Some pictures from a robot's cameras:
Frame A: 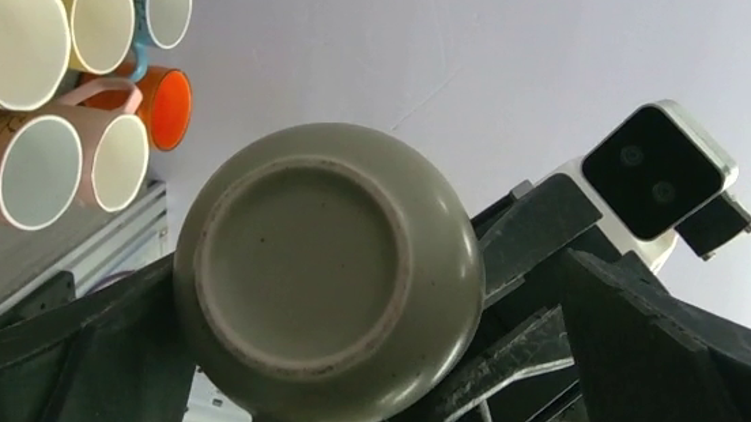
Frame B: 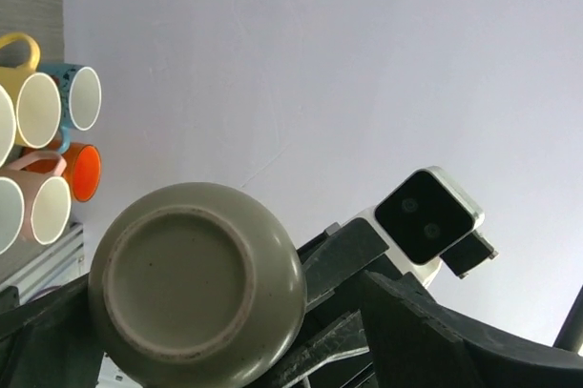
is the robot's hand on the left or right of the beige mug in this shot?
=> right
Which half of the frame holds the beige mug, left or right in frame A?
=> left
